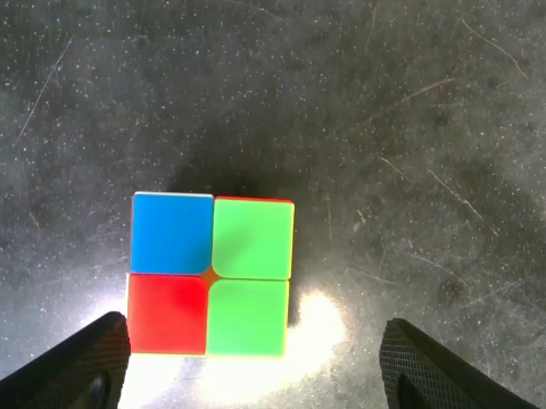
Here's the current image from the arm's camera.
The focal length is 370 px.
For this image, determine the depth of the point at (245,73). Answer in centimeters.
About 16.8 cm.
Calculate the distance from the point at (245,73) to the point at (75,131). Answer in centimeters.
approx 7.9 cm
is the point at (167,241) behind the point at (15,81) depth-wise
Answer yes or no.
No
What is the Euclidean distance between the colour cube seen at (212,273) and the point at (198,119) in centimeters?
Around 7.6 cm.
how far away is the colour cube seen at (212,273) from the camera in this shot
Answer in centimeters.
12.1 cm.
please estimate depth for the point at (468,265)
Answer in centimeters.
Roughly 17.8 cm.
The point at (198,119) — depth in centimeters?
Its depth is about 16.6 cm.
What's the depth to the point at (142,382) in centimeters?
The depth is 16.0 cm.
